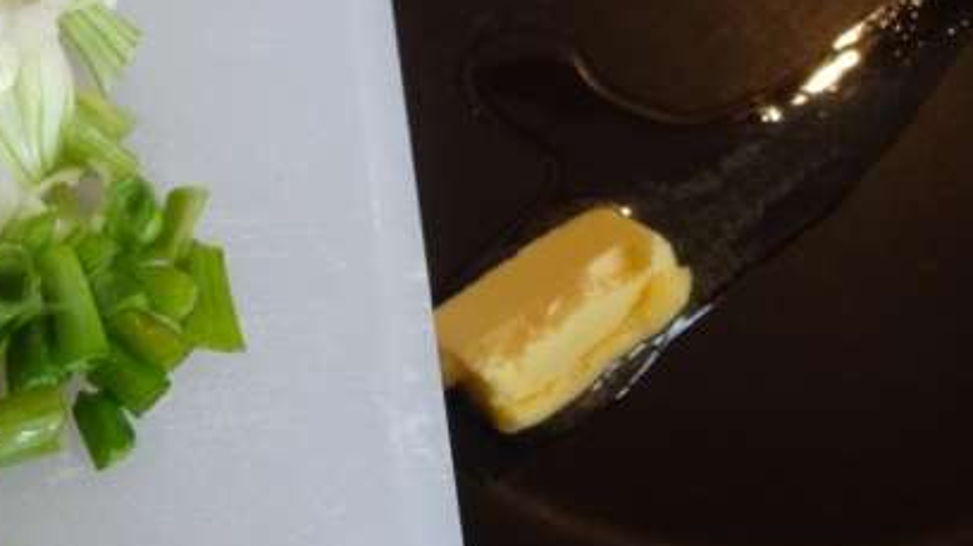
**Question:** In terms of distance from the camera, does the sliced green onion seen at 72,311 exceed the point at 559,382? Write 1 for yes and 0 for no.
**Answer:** 0

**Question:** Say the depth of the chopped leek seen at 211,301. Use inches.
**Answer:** The depth at the chopped leek seen at 211,301 is 13.6 inches.

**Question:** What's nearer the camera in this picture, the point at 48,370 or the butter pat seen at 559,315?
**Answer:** Weighing the point at 48,370 against the butter pat seen at 559,315 for camera distance, the nearer is the point at 48,370.

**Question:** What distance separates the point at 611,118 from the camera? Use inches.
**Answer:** Looking through the camera, the point at 611,118 is about 17.0 inches away.

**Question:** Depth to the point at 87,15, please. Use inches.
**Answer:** The point at 87,15 appears at a camera distance of 13.9 inches.

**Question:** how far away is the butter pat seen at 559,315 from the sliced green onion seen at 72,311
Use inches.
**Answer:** distance from the sliced green onion seen at 72,311 to the butter pat seen at 559,315 is roughly 3.8 inches

